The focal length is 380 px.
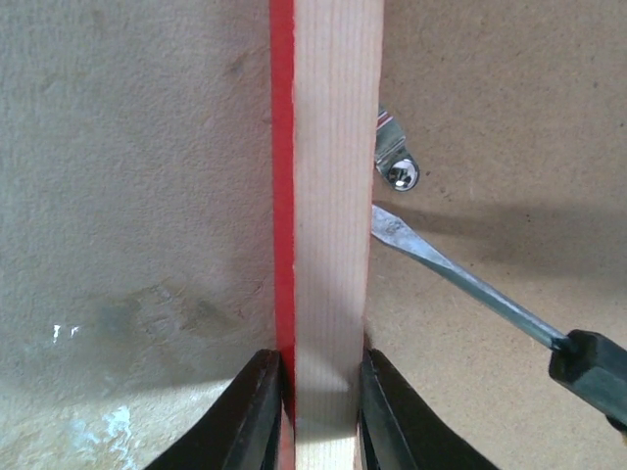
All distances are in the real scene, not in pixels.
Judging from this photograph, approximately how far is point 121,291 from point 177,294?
12 mm

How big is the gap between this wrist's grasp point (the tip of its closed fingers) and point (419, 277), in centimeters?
3.5

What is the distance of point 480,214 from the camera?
0.094 m

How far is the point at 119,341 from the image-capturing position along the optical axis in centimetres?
8.7

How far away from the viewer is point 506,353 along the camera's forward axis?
0.115 metres

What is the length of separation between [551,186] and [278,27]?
76 mm

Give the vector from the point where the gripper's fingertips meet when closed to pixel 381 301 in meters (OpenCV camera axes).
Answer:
(0.016, -0.017, 0.003)

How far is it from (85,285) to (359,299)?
58 millimetres

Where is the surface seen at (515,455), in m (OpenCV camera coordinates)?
(0.071, 0.077, 0.133)

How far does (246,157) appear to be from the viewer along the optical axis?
0.270 feet

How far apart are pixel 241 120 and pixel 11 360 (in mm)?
72

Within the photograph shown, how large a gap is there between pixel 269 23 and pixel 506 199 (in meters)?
0.068

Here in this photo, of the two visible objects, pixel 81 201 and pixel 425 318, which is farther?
pixel 425 318

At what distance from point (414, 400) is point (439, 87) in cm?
6.2

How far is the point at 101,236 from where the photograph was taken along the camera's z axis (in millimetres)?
79

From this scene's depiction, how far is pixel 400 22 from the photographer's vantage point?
2.96 inches

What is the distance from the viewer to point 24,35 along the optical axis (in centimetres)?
6.6

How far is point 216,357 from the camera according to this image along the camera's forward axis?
0.096m

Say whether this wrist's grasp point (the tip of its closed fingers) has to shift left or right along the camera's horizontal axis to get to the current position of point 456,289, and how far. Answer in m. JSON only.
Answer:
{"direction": "right", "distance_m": 0.037}

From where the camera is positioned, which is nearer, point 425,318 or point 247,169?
point 247,169

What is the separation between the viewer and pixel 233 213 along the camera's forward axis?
0.086 meters

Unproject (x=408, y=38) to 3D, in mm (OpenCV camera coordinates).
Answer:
(19, -40, 76)

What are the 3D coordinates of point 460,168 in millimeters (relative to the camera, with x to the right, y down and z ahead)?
(34, -16, 88)

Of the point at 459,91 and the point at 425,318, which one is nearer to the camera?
the point at 459,91

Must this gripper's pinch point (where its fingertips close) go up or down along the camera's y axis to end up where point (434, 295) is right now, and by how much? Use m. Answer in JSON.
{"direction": "up", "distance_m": 0.018}
